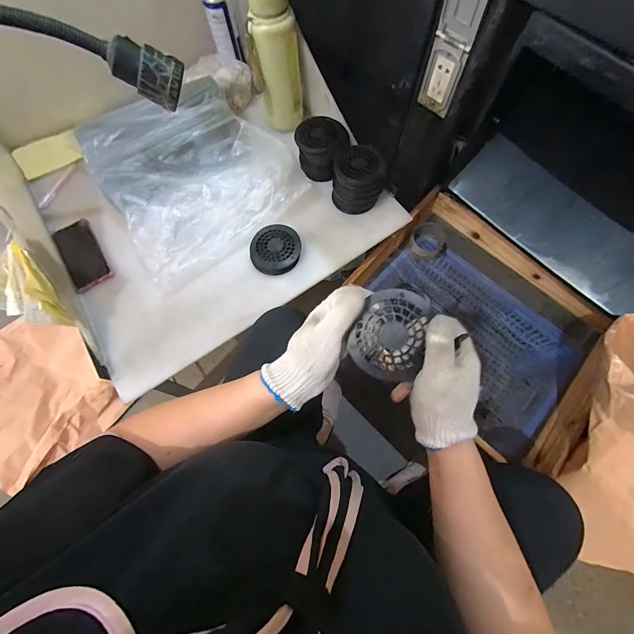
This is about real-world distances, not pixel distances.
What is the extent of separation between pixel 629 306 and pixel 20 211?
3.980 ft

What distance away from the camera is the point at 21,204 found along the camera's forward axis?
1.934ft

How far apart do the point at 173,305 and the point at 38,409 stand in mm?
654

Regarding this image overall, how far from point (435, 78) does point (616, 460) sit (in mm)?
717

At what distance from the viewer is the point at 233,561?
0.693 ft

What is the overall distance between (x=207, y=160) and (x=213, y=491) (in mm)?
606

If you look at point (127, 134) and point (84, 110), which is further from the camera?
point (84, 110)

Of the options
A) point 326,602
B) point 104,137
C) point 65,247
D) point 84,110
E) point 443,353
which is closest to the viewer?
point 326,602

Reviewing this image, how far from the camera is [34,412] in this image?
861mm

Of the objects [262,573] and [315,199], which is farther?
[315,199]

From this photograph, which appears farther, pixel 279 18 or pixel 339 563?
pixel 279 18

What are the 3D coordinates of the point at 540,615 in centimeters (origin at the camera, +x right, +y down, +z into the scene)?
(20.1, 26.9, 27.0)

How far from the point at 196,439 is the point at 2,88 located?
39.15 inches

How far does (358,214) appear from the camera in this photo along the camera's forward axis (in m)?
0.667

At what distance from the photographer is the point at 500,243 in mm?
733

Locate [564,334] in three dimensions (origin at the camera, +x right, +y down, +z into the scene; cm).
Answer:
(59.3, 4.1, 71.9)

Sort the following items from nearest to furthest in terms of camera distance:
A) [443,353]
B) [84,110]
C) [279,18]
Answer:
1. [443,353]
2. [279,18]
3. [84,110]

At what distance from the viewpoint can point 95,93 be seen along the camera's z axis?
91.7 cm

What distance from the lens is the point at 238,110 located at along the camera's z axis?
76.1cm

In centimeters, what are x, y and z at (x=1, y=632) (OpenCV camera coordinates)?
(-15.0, 15.0, 14.3)

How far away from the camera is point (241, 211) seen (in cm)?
58.8

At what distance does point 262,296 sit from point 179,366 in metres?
0.203

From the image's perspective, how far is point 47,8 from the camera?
0.561 m
